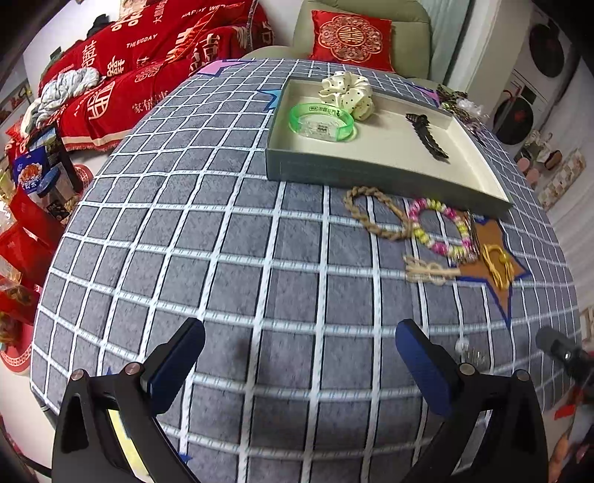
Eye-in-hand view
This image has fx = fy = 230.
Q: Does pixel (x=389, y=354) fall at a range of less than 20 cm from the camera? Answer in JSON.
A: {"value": true}
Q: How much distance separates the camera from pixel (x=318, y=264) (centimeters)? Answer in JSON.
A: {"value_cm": 16.1}
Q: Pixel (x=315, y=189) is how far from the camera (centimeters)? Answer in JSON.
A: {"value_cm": 19.5}
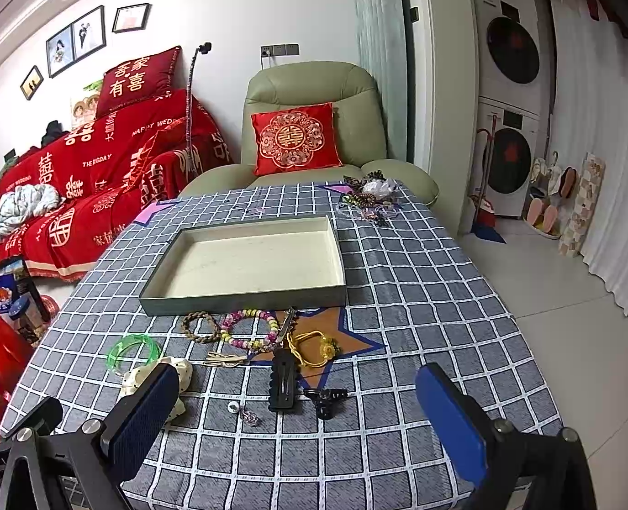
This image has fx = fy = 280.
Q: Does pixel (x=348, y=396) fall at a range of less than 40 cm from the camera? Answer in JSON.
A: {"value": true}
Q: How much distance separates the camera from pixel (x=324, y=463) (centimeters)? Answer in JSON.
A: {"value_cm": 19.5}
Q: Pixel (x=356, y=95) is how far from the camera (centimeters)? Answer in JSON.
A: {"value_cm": 134.8}
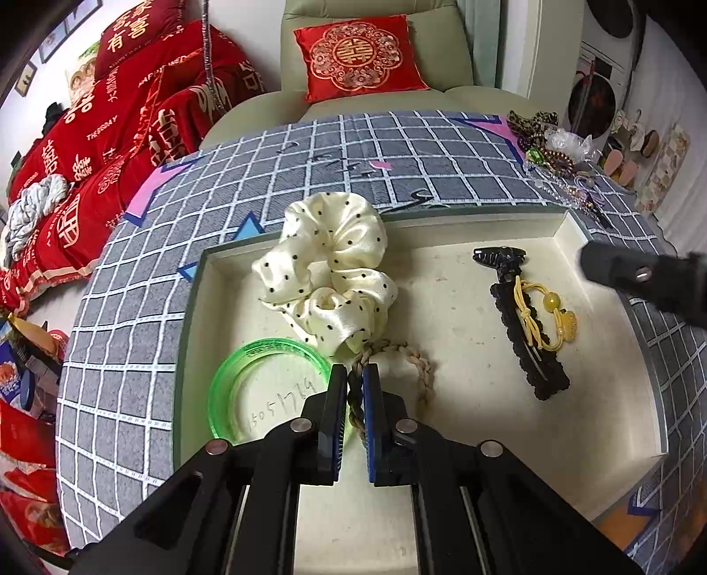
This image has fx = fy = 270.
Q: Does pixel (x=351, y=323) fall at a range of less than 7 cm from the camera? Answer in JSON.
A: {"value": false}
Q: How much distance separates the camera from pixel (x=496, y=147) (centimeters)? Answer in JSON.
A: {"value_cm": 27.6}
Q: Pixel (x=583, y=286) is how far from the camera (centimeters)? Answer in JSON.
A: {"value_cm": 16.1}
